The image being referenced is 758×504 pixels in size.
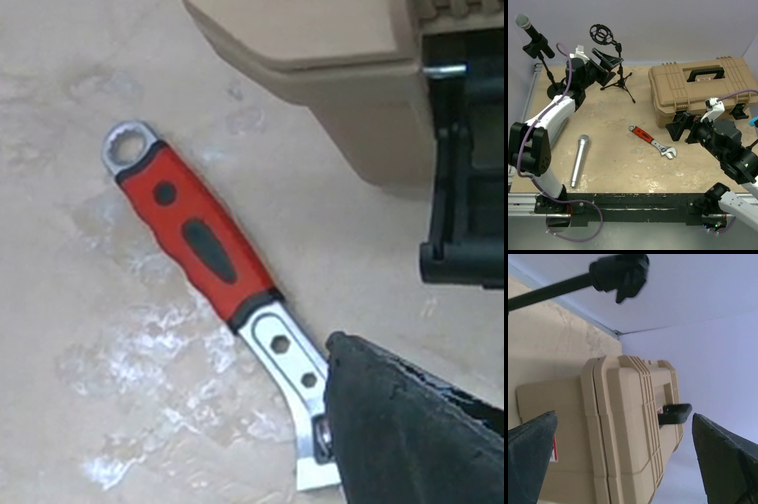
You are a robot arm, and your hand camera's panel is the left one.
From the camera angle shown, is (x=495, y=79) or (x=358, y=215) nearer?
(x=495, y=79)

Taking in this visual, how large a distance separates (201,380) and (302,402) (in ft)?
0.17

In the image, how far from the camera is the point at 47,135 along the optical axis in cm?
49.2

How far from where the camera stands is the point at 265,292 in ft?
1.35

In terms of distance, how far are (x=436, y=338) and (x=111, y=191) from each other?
182 millimetres

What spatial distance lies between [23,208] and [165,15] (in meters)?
0.14

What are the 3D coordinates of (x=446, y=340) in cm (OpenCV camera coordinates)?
(8.0, 3.8, 39.6)

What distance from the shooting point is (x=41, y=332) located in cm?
45.5

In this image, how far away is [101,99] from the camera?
0.49m

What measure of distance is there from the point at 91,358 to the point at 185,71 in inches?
6.43

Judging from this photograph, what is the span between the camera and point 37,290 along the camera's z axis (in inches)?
18.24

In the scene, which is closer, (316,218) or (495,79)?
(495,79)

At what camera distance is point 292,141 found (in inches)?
17.54

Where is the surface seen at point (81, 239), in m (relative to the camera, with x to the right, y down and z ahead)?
(-0.093, -0.006, 0.465)

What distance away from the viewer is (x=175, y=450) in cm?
41.5

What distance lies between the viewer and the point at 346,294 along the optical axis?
41.5cm

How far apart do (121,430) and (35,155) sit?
0.17 m

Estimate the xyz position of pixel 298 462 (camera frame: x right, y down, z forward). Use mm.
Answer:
(18, 92, 392)

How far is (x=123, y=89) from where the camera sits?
1.595 feet

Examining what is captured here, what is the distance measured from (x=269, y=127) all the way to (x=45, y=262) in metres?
0.14
